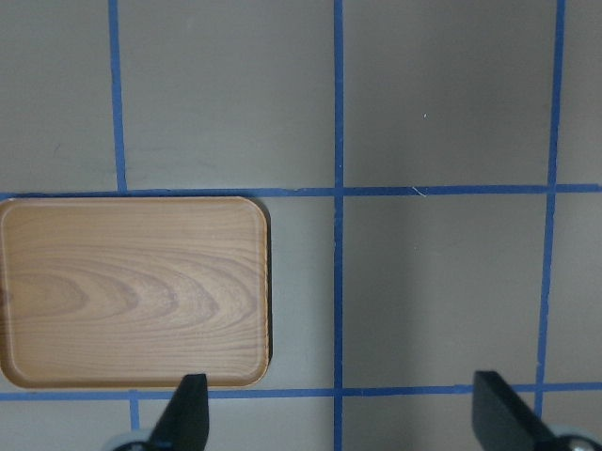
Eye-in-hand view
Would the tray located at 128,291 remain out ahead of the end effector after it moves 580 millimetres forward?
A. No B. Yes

A. No

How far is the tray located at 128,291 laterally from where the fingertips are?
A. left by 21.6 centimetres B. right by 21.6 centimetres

A. left by 21.6 centimetres

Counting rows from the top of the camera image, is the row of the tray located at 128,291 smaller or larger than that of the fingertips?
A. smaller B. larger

A. smaller

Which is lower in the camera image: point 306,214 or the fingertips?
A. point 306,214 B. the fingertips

B. the fingertips

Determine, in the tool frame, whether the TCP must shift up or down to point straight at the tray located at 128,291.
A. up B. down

B. down

